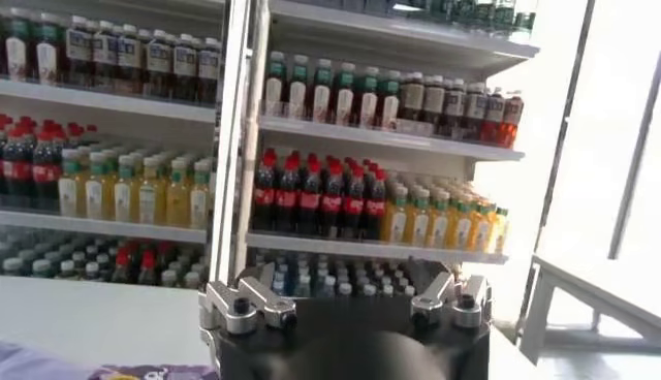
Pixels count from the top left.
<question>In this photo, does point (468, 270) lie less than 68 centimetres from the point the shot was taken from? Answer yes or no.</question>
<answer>no</answer>
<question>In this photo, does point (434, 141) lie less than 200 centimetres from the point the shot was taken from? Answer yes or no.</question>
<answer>yes</answer>
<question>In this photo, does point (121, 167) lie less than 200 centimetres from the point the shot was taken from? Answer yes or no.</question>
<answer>yes</answer>
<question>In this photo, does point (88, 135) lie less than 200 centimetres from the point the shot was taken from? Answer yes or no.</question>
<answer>yes</answer>
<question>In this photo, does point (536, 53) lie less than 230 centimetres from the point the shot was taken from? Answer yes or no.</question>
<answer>yes</answer>
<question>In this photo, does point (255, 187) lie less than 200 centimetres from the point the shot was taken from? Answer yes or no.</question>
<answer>yes</answer>
